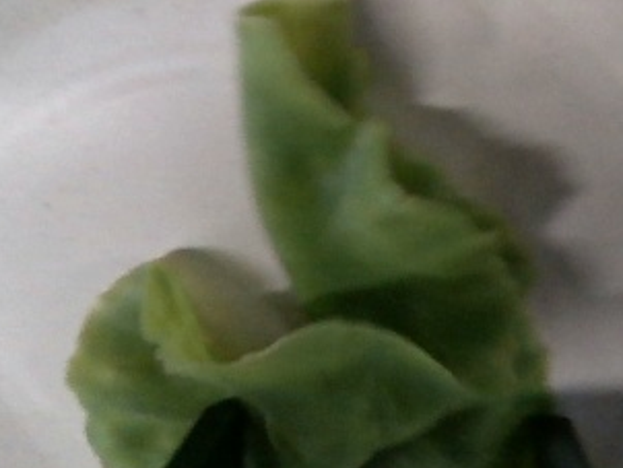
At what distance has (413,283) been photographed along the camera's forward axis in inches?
4.54

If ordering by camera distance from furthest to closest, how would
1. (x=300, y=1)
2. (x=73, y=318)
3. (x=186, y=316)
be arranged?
(x=73, y=318)
(x=186, y=316)
(x=300, y=1)

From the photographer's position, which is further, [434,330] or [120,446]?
[120,446]

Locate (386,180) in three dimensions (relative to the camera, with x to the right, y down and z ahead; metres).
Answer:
(0.010, -0.007, 0.107)

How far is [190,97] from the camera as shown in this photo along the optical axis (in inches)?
5.09

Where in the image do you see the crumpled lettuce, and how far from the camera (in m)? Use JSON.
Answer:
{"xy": [349, 349], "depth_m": 0.112}

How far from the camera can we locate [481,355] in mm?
118

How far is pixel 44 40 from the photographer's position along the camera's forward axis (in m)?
0.128

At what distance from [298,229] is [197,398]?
4.4cm

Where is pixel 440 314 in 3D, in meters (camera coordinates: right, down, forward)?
(0.019, 0.012, 0.117)

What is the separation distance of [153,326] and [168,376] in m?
0.016

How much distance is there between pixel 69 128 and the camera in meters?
0.137

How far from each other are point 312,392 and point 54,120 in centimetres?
6.1

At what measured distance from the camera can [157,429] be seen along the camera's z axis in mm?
153

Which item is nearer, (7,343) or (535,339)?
(535,339)

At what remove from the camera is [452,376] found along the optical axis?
11.6 cm

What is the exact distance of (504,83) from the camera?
0.113 metres
